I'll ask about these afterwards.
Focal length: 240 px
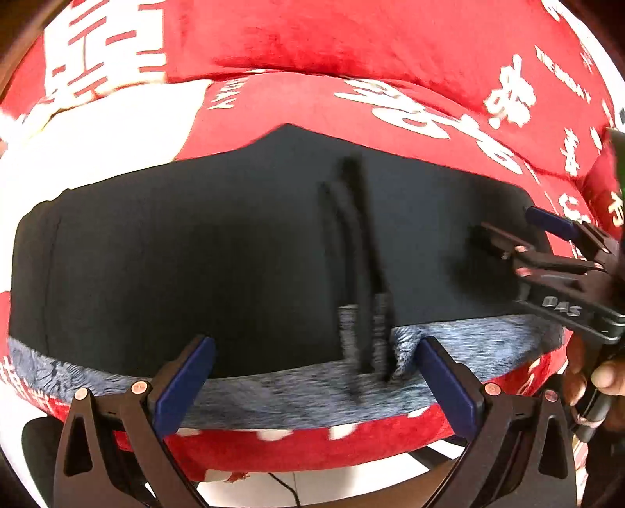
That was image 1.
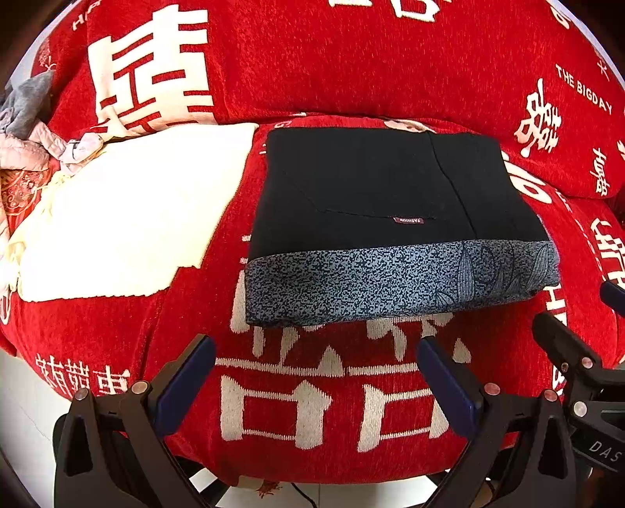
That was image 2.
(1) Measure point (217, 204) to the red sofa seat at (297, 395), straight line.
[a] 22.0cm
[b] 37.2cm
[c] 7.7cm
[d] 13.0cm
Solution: a
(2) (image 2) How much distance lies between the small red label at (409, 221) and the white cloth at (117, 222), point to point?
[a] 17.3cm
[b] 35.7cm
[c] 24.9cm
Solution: b
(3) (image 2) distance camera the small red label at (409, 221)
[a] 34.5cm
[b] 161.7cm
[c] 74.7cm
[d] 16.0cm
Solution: d
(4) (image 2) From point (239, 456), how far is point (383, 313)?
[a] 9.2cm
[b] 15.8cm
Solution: b
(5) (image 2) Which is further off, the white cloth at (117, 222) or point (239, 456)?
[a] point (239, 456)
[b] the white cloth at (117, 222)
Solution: b
